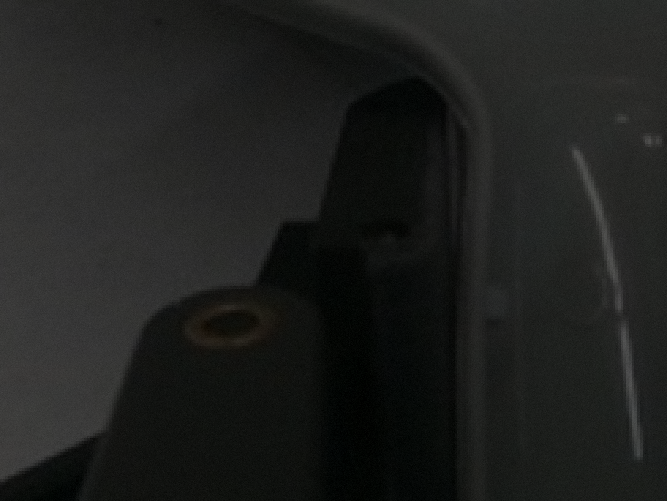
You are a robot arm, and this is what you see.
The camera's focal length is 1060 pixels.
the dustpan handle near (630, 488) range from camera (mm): 81
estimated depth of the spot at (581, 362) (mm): 87
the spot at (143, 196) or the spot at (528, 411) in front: spot at (528, 411)
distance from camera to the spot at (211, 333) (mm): 82
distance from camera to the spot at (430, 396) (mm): 84
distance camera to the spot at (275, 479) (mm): 65
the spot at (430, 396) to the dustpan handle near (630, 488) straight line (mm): 18
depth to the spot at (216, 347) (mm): 79
